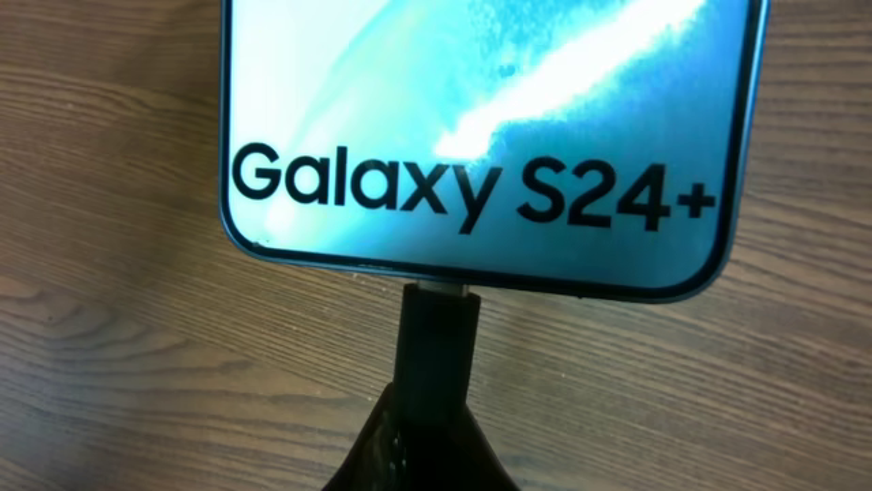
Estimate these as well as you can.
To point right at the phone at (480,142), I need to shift 0 inches right and 2 inches up.
